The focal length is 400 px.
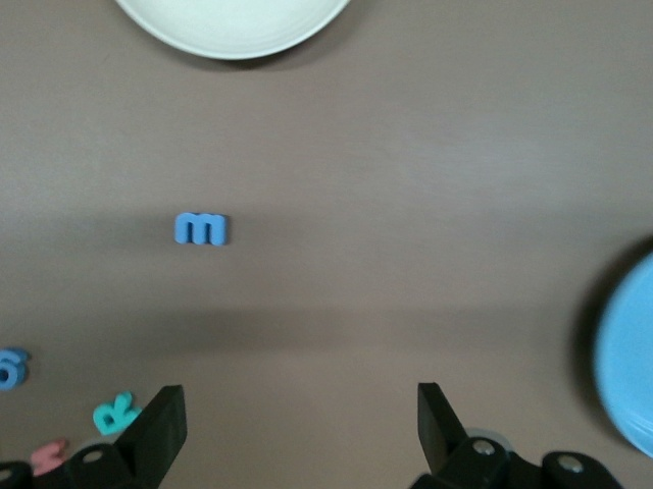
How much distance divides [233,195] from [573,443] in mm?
349

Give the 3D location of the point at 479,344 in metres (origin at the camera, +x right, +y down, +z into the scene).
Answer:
(0.122, 0.080, 0.320)

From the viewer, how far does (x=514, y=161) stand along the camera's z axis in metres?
0.304

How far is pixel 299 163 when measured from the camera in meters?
0.303

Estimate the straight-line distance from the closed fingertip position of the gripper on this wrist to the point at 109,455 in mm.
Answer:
77

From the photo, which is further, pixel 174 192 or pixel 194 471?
pixel 194 471

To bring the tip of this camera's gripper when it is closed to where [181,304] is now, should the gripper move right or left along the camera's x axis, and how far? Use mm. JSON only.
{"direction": "left", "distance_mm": 107}

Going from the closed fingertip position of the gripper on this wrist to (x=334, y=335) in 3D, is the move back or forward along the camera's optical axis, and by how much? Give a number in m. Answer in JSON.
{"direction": "forward", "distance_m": 0.155}

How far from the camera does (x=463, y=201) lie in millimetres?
307

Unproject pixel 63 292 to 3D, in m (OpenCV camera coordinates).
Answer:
(-0.212, 0.037, 0.313)

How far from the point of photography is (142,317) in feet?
1.036

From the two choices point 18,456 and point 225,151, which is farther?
point 18,456

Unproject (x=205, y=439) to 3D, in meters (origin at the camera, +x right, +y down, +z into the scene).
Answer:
(-0.103, 0.162, 0.328)

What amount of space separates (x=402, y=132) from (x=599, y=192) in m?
0.163

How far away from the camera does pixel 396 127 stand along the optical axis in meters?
0.301

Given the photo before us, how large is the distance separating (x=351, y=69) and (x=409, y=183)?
97 mm

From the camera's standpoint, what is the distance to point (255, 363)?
0.321 metres

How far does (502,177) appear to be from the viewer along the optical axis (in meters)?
0.306

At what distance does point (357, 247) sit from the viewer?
0.311 m

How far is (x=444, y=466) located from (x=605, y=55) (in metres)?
0.335

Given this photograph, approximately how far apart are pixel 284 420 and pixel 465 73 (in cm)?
31.1

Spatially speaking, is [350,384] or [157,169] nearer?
[157,169]

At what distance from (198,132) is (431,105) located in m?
0.178

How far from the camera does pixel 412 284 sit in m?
0.314

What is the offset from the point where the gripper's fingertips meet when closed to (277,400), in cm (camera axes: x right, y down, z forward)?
(-3.2, 6.8, 16.0)
